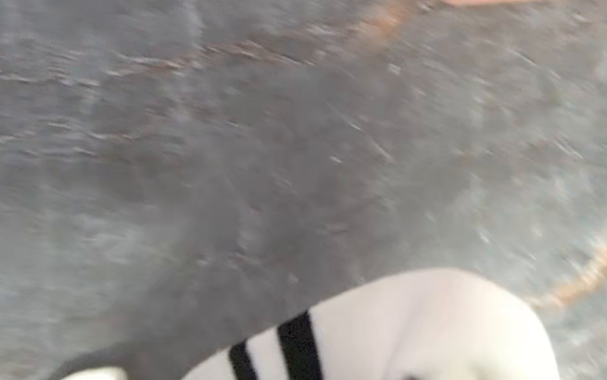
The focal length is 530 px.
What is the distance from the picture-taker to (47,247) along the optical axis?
179 millimetres

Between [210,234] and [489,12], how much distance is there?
4.64 inches

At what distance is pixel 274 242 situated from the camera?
0.18m

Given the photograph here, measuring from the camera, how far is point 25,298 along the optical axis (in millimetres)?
181

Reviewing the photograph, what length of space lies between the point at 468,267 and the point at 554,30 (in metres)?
0.09

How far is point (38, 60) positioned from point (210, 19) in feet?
0.17

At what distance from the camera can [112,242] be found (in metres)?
0.18

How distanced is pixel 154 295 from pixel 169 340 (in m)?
0.01

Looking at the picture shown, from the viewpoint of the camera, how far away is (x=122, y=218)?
17.9cm

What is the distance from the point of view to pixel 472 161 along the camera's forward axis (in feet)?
0.58

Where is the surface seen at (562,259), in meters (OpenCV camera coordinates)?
(0.094, 0.023, 0.183)

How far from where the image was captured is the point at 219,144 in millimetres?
176

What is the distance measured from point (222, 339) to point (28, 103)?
0.301 feet

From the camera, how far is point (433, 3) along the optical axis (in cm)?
17.2

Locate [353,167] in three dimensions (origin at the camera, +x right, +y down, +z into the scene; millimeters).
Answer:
(18, -8, 178)

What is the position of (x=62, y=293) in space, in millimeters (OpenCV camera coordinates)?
(-73, 29, 181)

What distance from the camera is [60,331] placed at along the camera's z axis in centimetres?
18.2
